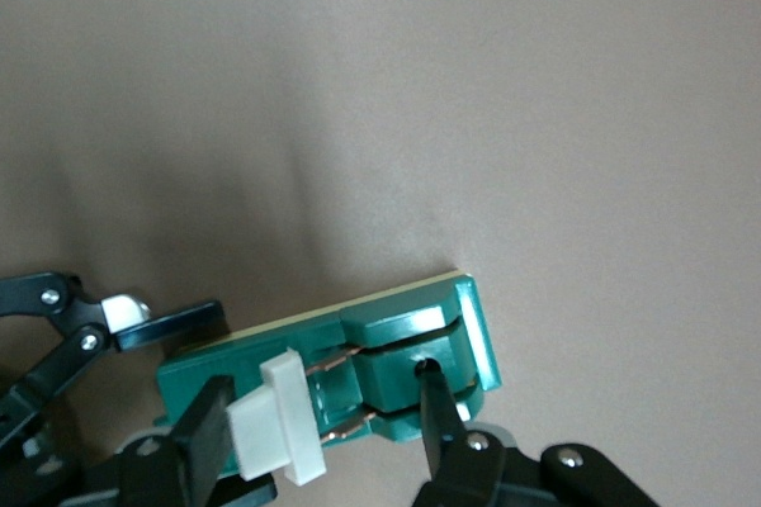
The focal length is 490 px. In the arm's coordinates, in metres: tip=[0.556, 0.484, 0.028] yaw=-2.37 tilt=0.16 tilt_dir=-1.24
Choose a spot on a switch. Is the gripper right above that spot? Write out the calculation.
Switch: at (393, 352)
Spot straight below the gripper: (325, 397)
Offset right in the picture ≈ 0.022 m
Offset up in the picture ≈ 0.017 m
Picture right, in the arm's axes = (cos(yaw), sin(yaw)) = (cos(-2.37), sin(-2.37)) = (-0.717, -0.697)
Picture up, in the arm's axes = (-sin(yaw), cos(yaw)) = (0.697, -0.717)
Move = offset right × picture right + offset up × picture up = 0.022 × (-0.717, -0.697) + 0.017 × (0.697, -0.717) = (-0.004, -0.028) m
Target = tip + move = (0.556, 0.484) + (-0.004, -0.028) = (0.552, 0.456) m
Distance to move = √((-0.004)² + (-0.028)²) = 0.028 m
Lined up (within 0.02 m)? 0.028 ≥ 0.02, so no
